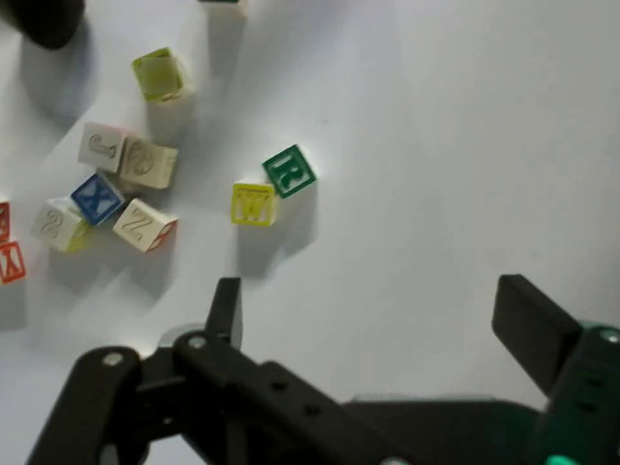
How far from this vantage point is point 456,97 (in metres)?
0.350

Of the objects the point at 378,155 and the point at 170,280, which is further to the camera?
the point at 170,280

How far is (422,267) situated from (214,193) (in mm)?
171

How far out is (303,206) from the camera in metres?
0.366

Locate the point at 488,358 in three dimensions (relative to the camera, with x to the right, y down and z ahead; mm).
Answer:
(138, 98, 377)

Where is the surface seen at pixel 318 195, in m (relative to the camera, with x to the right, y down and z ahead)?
(0.006, -0.028, 0.364)

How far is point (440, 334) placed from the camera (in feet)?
1.231

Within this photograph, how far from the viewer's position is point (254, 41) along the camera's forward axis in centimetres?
35.0

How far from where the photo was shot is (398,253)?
368 mm

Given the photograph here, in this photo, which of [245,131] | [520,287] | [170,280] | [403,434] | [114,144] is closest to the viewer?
[403,434]

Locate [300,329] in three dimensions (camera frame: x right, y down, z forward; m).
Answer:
(-0.008, 0.078, 0.381)

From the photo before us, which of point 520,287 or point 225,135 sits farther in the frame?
point 225,135

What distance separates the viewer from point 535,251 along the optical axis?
1.192 feet

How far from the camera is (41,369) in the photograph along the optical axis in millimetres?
404

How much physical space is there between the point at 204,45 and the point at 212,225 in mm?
136

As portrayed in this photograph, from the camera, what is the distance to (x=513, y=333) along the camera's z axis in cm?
15.2

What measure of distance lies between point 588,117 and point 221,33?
0.886 ft

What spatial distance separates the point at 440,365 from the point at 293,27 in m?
0.281

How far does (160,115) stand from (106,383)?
11.81 inches

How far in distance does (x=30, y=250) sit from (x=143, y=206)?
12.8 centimetres

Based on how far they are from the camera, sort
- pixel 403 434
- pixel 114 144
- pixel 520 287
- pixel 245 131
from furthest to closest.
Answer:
pixel 245 131
pixel 114 144
pixel 520 287
pixel 403 434

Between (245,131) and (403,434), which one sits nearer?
(403,434)

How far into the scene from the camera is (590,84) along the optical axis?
34.5 cm
